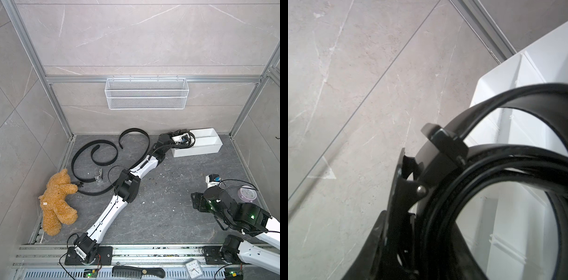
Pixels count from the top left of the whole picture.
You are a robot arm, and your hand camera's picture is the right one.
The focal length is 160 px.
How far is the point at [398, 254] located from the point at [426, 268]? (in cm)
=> 1.3 cm.
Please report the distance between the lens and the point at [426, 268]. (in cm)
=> 6.3 cm.
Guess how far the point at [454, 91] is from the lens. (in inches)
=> 13.9 in.
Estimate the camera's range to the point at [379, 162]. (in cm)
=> 25.0 cm.
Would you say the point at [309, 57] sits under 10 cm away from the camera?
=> Nope.
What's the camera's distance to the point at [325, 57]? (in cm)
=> 22.7 cm.
